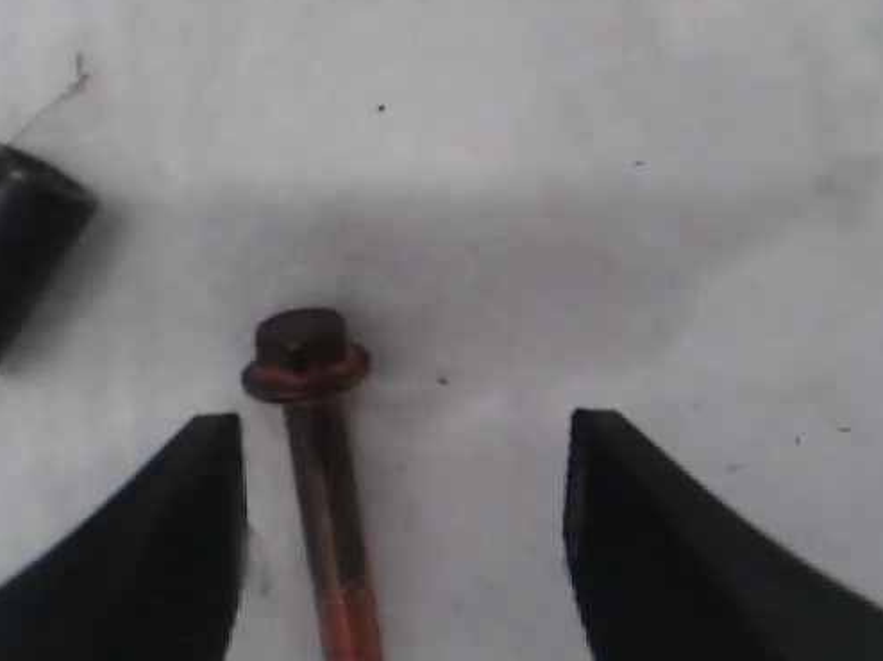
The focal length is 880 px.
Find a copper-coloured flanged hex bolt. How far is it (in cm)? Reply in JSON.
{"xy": [326, 526], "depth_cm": 14.1}
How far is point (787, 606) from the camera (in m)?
0.072
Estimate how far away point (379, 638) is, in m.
0.151
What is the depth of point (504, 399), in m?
0.153
